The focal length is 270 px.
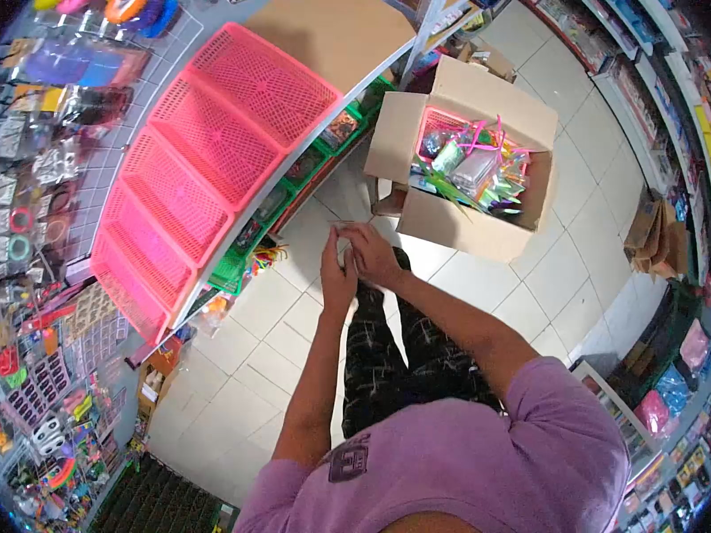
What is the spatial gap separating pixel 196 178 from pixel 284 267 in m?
0.96

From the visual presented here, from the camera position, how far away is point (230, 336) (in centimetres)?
139.3

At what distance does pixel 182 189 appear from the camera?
0.45 m

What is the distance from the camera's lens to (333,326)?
474 mm

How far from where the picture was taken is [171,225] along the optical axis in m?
0.45

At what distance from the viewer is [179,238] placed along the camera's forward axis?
18.04 inches

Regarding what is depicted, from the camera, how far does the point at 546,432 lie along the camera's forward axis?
0.15 m

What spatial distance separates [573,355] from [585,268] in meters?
0.71

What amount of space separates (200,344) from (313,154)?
1.31m

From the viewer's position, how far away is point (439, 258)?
4.040 feet

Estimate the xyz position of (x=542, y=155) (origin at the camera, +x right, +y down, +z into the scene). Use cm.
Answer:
(48.2, -28.8, 54.1)

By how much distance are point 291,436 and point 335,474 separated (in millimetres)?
153

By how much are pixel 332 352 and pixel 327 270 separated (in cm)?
14.8

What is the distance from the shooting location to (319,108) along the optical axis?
1.349 ft

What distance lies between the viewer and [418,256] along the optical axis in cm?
125.0

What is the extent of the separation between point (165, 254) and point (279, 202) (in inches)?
13.59

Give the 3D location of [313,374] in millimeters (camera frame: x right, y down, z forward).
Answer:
(-70, 179, 426)

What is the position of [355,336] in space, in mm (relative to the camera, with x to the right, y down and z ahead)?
(1, 199, 769)
